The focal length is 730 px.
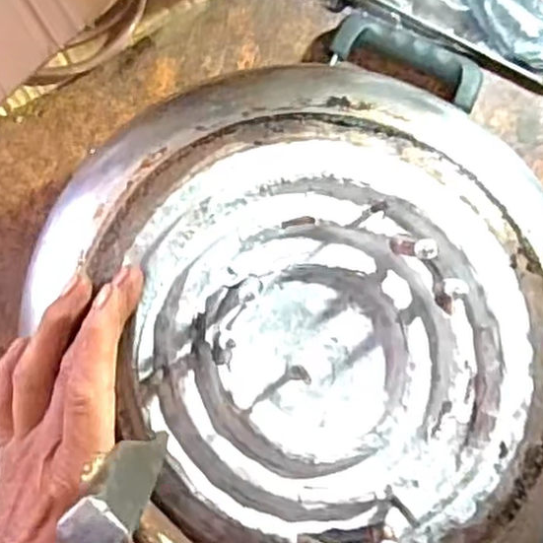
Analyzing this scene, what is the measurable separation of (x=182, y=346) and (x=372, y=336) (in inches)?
3.49

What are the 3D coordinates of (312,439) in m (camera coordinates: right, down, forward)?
(0.017, 0.075, 0.352)

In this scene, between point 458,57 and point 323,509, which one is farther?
point 458,57

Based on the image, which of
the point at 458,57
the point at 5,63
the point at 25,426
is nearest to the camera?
the point at 25,426

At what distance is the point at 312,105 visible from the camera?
37.1 centimetres

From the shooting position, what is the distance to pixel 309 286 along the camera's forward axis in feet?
1.168

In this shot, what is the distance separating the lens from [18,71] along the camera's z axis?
0.425 meters

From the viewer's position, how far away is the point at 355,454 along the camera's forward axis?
0.351 m

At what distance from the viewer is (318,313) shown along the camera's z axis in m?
0.356

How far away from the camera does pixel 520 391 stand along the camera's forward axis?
371 millimetres

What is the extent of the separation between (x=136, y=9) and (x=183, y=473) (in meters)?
0.303

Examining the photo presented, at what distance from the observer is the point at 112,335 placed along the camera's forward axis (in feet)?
1.068

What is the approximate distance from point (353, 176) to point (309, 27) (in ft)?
0.631

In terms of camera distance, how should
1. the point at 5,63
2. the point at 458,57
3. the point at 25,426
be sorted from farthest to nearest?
the point at 458,57 > the point at 5,63 > the point at 25,426

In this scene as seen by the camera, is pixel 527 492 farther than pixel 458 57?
No

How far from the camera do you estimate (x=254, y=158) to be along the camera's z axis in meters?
0.362

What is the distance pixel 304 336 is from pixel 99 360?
0.319 ft

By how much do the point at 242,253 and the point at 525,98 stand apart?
27.2 centimetres

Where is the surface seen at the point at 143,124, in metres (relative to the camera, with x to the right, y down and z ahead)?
(-0.069, -0.079, 0.380)

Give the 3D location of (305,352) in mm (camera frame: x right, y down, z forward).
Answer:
(14, 37, 355)

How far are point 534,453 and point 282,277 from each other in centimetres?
14.2

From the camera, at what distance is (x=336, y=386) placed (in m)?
0.357
